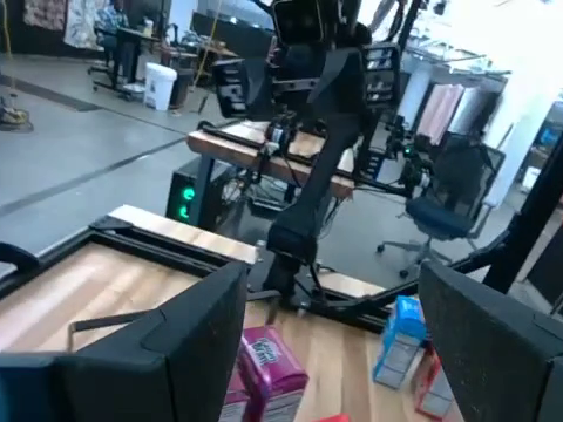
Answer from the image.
When you look at this photo, can you tell me which of the two, the spot at pixel x=231, y=226 or the spot at pixel x=523, y=287, is positioned farther away from the camera that took it?
(1) the spot at pixel x=231, y=226
(2) the spot at pixel x=523, y=287
-> 2
Report the depth value at the spot at pixel x=296, y=401.
(1) 0.35 metres
(2) 0.12 metres
(3) 0.21 metres
-> 1
Work out how far the spot at pixel x=523, y=287 is from the spot at pixel x=296, y=401.
(1) 0.52 metres
(2) 1.01 metres
(3) 3.83 metres
(4) 1.97 metres
-> 3
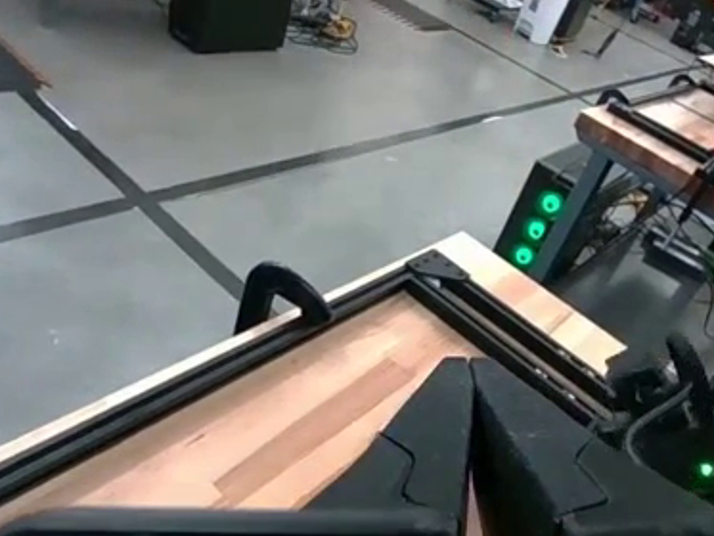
When you look at this photo, can you tell me which of the two, the spot at pixel x=408, y=173 or the spot at pixel x=429, y=290, is positioned farther away from the camera that took it?
(1) the spot at pixel x=429, y=290
(2) the spot at pixel x=408, y=173
-> 2
Report the depth value at the spot at pixel x=423, y=125.
(1) 3.41 metres
(2) 2.38 metres
-> 1
Work out how far the spot at pixel x=423, y=125 is from the spot at pixel x=559, y=79.
(1) 2.09 metres
(2) 1.20 metres
(3) 6.30 metres
(4) 3.63 metres
-> 1
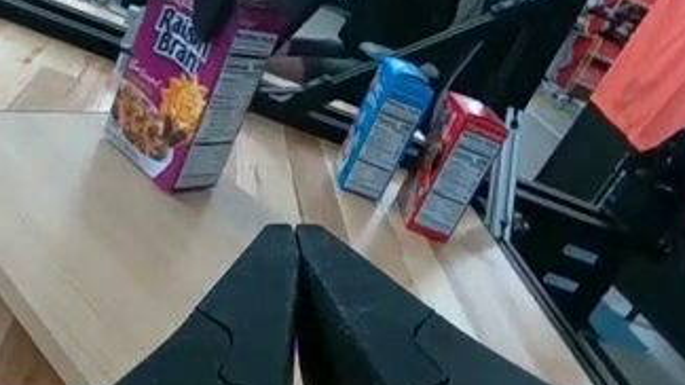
When you look at this photo, can you tell me which of the two, the spot at pixel x=423, y=225 or the spot at pixel x=13, y=352, is positioned farther away from the camera that took it?
(1) the spot at pixel x=423, y=225
(2) the spot at pixel x=13, y=352
-> 1
Report the depth value at the spot at pixel x=506, y=185.
(1) 1.40 metres
(2) 0.82 metres
(3) 0.48 metres
(4) 0.28 metres
-> 2
Work out how far the spot at pixel x=578, y=354 is from the spot at pixel x=214, y=271.
(1) 0.80 metres
(2) 0.37 metres
-> 2
